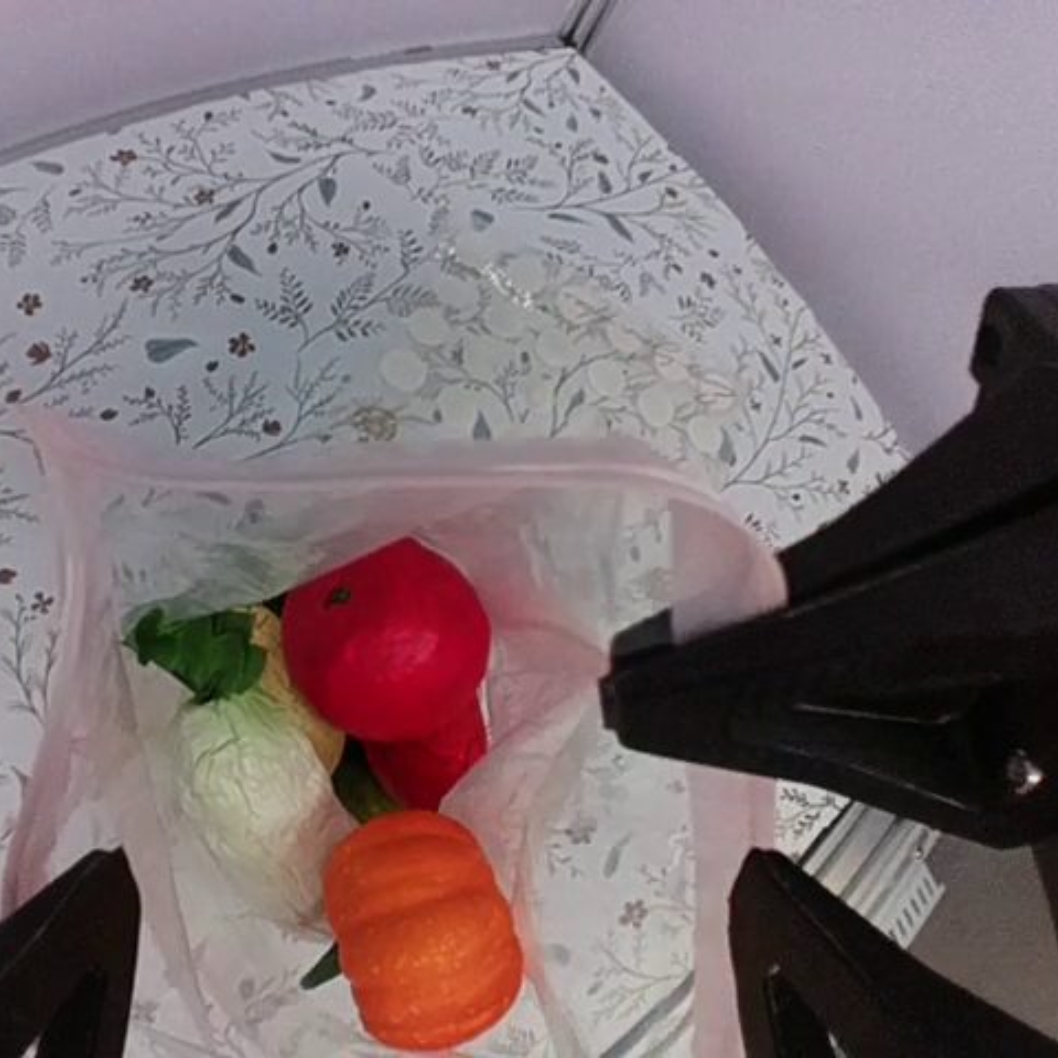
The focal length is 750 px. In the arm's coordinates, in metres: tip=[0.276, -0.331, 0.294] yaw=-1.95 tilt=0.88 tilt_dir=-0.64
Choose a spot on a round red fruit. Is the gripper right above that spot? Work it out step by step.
Round red fruit: pixel (384, 640)
Going straight down, the gripper lands at: (296, 851)
Gap right in the picture ≈ 0.025 m
Gap up in the picture ≈ 0.070 m
Picture right, in the arm's axes = (cos(yaw), sin(yaw)) = (cos(-1.95), sin(-1.95)) = (-0.370, -0.929)
Picture up, in the arm's axes = (-sin(yaw), cos(yaw)) = (0.929, -0.370)
Move = gap right * picture right + gap up * picture up = 0.025 * (-0.370, -0.929) + 0.070 * (0.929, -0.370) = (0.056, -0.049) m
Goal = tip + move = (0.276, -0.331) + (0.056, -0.049) = (0.332, -0.380) m
Distance to move = sqrt(0.056^2 + (-0.049)^2) = 0.074 m
Lined up (within 0.02 m)? 0.074 >= 0.02, so no
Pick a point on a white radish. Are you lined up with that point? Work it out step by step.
White radish: pixel (252, 785)
Going straight down, the gripper lands at: (296, 851)
Gap right in the picture ≈ -0.016 m
Gap up in the picture ≈ 0.021 m
Picture right, in the arm's axes = (cos(yaw), sin(yaw)) = (cos(-1.95), sin(-1.95)) = (-0.370, -0.929)
Picture up, in the arm's axes = (-sin(yaw), cos(yaw)) = (0.929, -0.370)
Move = gap right * picture right + gap up * picture up = -0.016 * (-0.370, -0.929) + 0.021 * (0.929, -0.370) = (0.025, 0.007) m
Goal = tip + move = (0.276, -0.331) + (0.025, 0.007) = (0.301, -0.324) m
Distance to move = sqrt(0.025^2 + 0.007^2) = 0.026 m
Lined up (within 0.02 m)? 0.026 >= 0.02, so no
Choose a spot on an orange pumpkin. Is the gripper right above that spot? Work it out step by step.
Orange pumpkin: pixel (422, 933)
Going straight down, the gripper lands at: (296, 851)
Gap right in the picture ≈ 0.030 m
Gap up in the picture ≈ -0.022 m
Picture right, in the arm's axes = (cos(yaw), sin(yaw)) = (cos(-1.95), sin(-1.95)) = (-0.370, -0.929)
Picture up, in the arm's axes = (-sin(yaw), cos(yaw)) = (0.929, -0.370)
Move = gap right * picture right + gap up * picture up = 0.030 * (-0.370, -0.929) + (-0.022) * (0.929, -0.370) = (-0.032, -0.020) m
Goal = tip + move = (0.276, -0.331) + (-0.032, -0.020) = (0.244, -0.351) m
Distance to move = sqrt((-0.032)^2 + (-0.020)^2) = 0.038 m
Lined up (within 0.02 m)? 0.038 >= 0.02, so no
